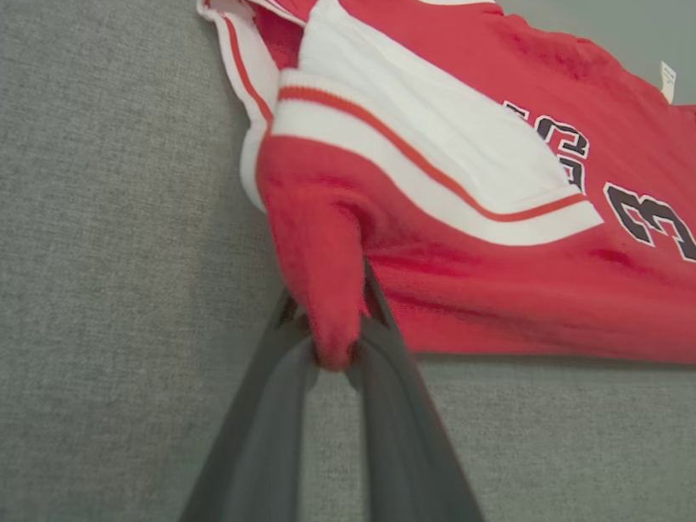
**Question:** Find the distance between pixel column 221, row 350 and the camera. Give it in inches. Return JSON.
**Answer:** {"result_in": 4.8}

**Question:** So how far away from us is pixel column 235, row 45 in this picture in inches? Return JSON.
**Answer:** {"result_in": 6.2}

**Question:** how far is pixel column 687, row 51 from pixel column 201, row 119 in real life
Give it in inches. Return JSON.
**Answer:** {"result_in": 41.6}

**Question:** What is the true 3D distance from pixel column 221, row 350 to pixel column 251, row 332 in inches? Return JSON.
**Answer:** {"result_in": 0.4}

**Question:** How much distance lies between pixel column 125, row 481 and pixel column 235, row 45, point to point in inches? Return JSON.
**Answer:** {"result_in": 6.1}

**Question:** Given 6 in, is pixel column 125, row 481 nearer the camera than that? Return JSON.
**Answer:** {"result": true}

